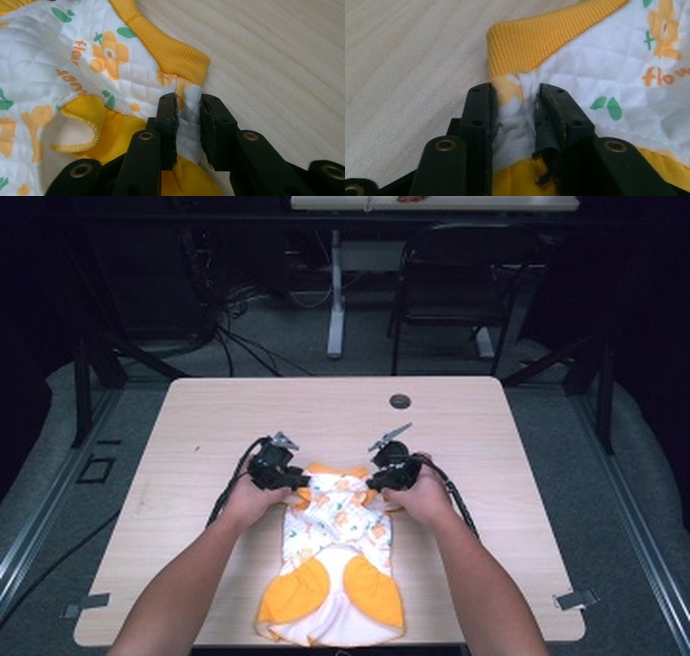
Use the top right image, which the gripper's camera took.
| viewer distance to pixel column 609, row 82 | 11 cm |
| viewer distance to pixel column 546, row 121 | 9 cm |
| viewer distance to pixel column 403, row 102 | 11 cm |
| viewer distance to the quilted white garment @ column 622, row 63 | 11 cm |
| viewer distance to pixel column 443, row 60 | 12 cm |
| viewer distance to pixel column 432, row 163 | 6 cm |
